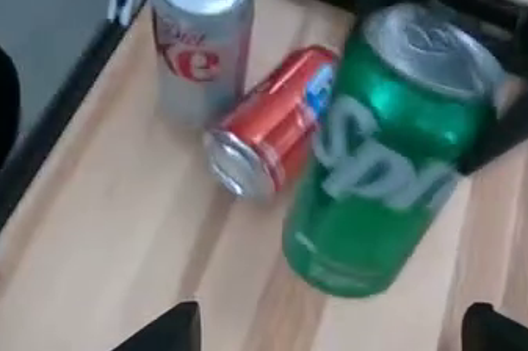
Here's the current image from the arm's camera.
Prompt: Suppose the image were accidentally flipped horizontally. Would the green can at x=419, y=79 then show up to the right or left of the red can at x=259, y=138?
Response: left

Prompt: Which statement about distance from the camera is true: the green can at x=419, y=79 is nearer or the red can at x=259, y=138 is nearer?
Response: the green can is nearer

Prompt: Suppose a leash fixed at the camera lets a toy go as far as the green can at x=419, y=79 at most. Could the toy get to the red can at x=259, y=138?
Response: no

